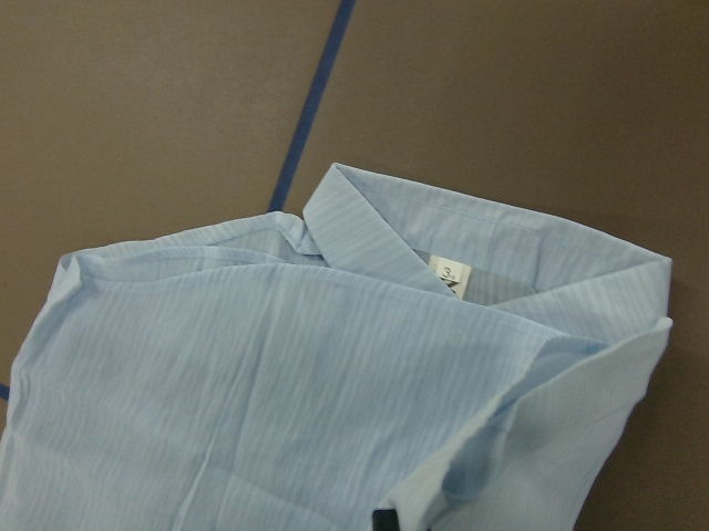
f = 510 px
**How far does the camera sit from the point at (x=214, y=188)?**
346 millimeters

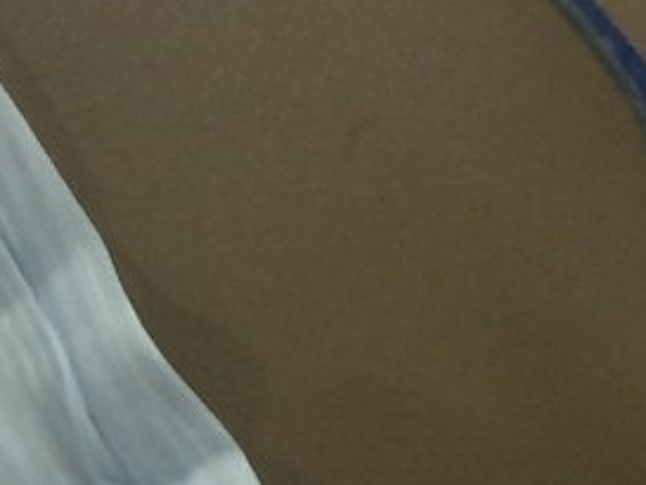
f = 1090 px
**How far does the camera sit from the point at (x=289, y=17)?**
206 millimeters

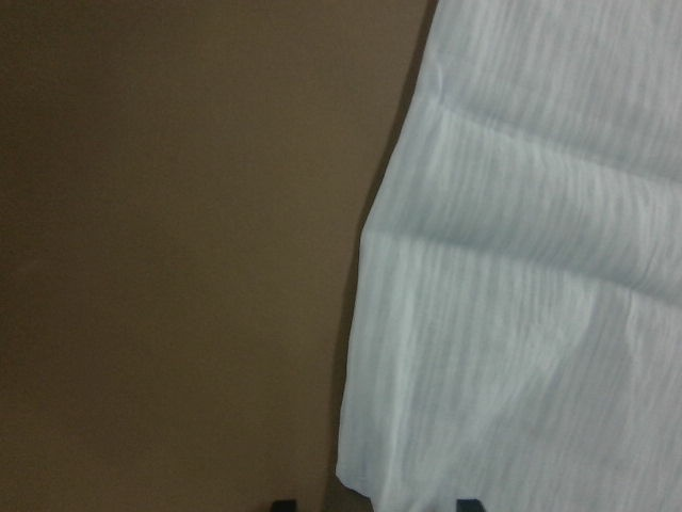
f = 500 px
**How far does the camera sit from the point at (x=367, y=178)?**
156 millimeters

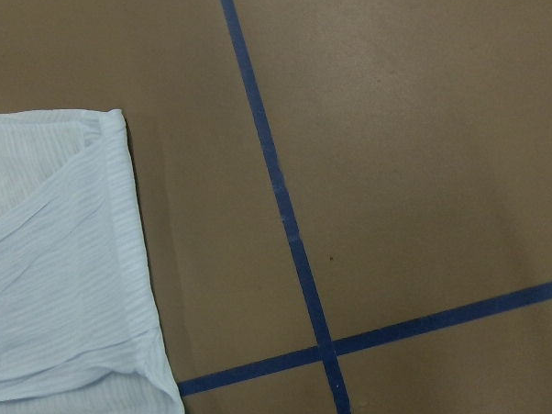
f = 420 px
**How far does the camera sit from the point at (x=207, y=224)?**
315 millimeters

